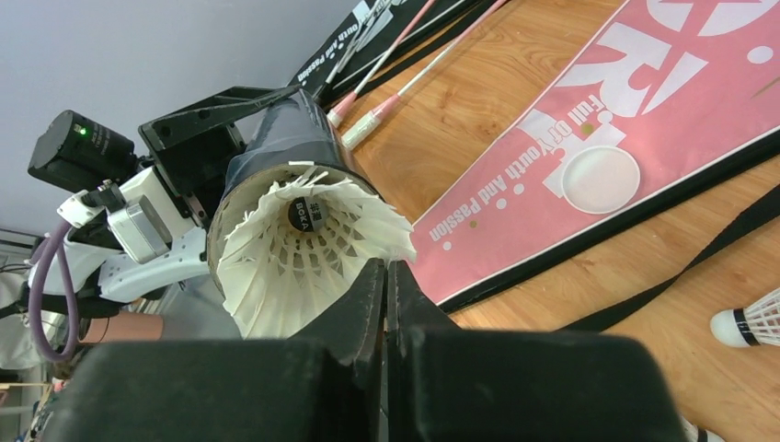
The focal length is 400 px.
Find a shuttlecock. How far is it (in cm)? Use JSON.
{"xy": [320, 226], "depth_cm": 16.1}
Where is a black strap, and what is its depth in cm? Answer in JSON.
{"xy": [762, 212], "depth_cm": 30.1}
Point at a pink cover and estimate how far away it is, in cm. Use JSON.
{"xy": [659, 103], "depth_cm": 35.6}
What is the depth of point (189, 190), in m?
0.329
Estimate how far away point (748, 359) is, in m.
0.286
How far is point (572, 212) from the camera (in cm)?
37.8
